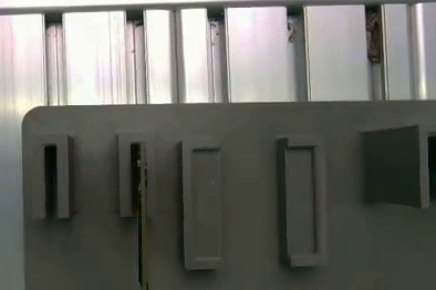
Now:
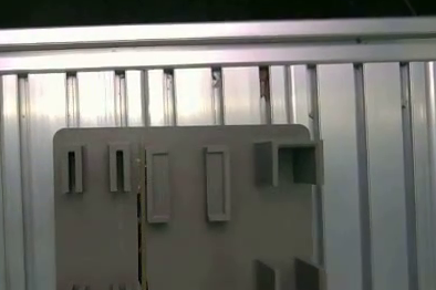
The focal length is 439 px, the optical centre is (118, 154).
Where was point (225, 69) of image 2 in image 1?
[309, 9]
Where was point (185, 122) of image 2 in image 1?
[243, 97]
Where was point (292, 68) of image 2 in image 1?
[420, 8]
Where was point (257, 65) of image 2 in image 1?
[362, 4]
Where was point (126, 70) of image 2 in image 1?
[146, 10]
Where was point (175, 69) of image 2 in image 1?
[227, 8]
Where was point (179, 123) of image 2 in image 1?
[234, 98]
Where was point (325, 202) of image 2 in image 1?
out of view
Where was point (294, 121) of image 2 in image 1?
[424, 95]
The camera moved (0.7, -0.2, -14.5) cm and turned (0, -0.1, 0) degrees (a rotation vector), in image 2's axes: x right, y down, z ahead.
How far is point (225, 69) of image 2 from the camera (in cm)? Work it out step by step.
Match in image 1: (309, 9)
Lens distortion: small
Without the rotation = (309, 9) rotated by (0, 0.1, 0) degrees = (310, 9)
Shift in x = 310 - 225 = 85 px
Pixels from centre = 310 - 118 = 192 px
Depth = (focal length * move right - pixels from centre * move ahead) / shift = (439 * 0.7 - 192 * (-14.5)) / 85 = (307.3 - (-2784)) / 85 = 3091.3 / 85 = 36.4 cm
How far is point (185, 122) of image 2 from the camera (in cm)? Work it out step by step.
Match in image 1: (243, 97)
Lens distortion: small
Without the rotation = (243, 97) rotated by (0, 0.1, 0) degrees = (244, 97)
Shift in x = 244 - 185 = 59 px
Pixels from centre = 244 - 118 = 126 px
Depth = (focal length * move right - pixels from centre * move ahead) / shift = (439 * 0.7 - 126 * (-14.5)) / 59 = (307.3 - (-1827)) / 59 = 2134.3 / 59 = 36.2 cm
